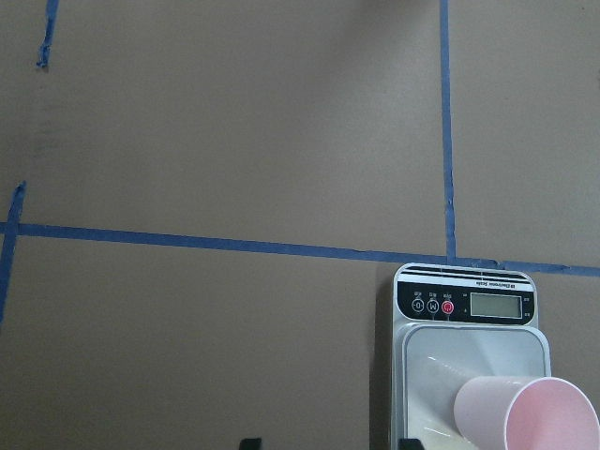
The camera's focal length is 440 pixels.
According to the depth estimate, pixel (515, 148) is 473 millimeters from the camera.
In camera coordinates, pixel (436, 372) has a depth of 379 millimeters.
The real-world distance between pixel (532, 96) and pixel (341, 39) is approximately 224 millimeters.
